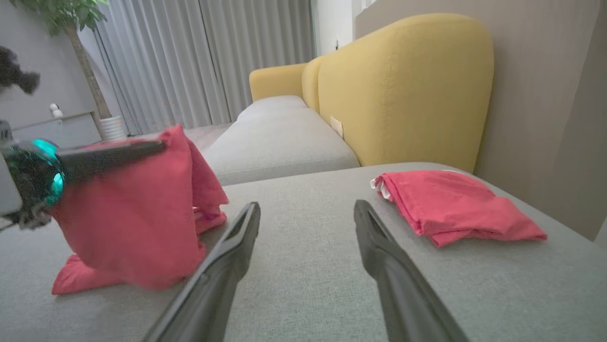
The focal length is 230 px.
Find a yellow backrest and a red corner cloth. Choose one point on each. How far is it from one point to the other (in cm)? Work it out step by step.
Yellow backrest: pixel (405, 81), depth: about 55.2 cm
Red corner cloth: pixel (131, 224), depth: about 21.2 cm
Gap across the image: about 49.7 cm
Depth gap = 55.2 - 21.2 = 34.0 cm
Distance = sqrt(gap across the image^2 + depth gap^2) = sqrt(49.7^2 + 34.0^2) = 60.2 cm
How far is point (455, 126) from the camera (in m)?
0.602
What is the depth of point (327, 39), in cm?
251.8
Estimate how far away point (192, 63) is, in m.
3.380
